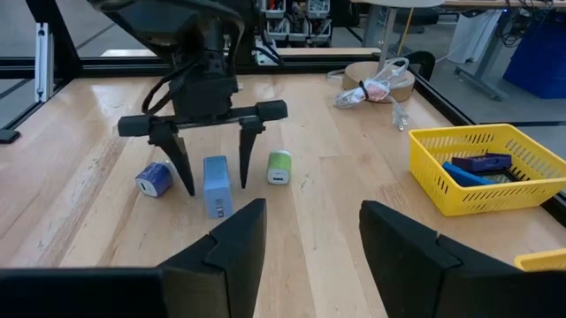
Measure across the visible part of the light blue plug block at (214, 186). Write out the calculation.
Actual size ≈ 2.7 cm
Edges: (203, 188), (230, 185)
Apparent size = sqrt((230 - 203)^2 + (188 - 185)^2) = 27 px
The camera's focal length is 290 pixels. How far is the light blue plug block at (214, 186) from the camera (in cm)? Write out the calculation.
Depth = focal length * actual size / apparent size = 290 * 2.7 / 27 = 29.0 cm
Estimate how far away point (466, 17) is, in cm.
297.4
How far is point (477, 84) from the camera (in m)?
2.74
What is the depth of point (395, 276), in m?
0.08
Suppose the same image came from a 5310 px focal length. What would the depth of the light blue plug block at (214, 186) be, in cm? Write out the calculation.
Depth = focal length * actual size / apparent size = 5310 * 2.7 / 27 = 531.0 cm
